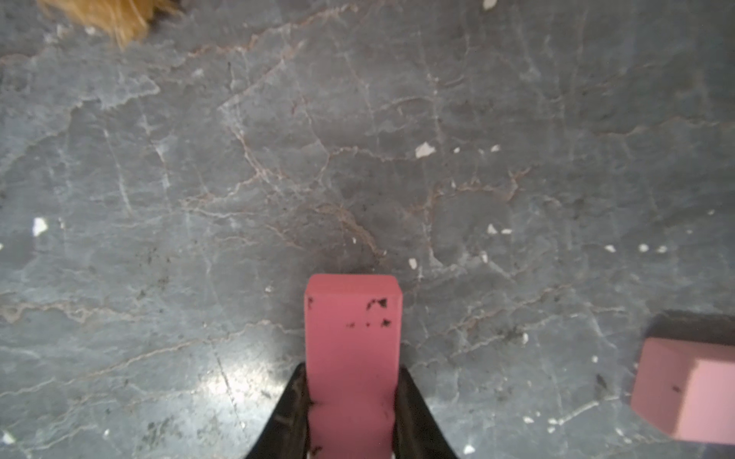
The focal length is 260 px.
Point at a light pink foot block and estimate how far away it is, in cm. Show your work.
Pixel: (353, 306)
Opposite edges: (306, 366), (398, 366)
Span in the image = 398 - 306 = 92 px
Actual span ~ 3.1 cm
Distance from the camera = focal length * actual span / span in the image = 260 * 3.1 / 92 = 8.8 cm
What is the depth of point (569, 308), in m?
0.102
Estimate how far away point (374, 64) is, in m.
0.090
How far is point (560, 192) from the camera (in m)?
0.097
